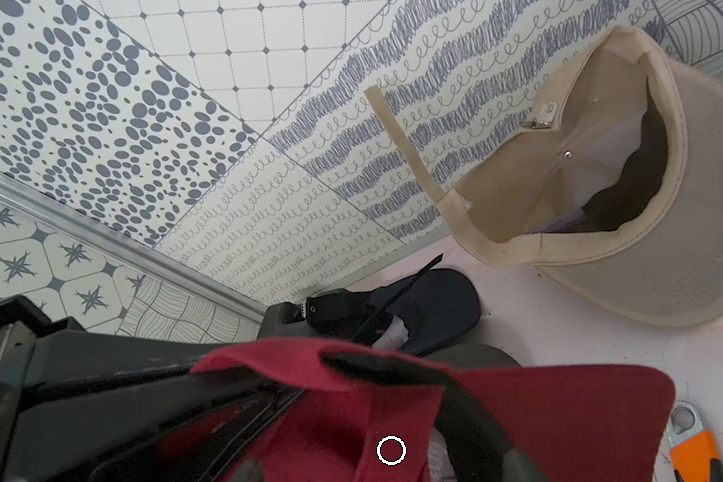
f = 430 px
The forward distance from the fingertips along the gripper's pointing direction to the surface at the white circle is 1.0 inches.
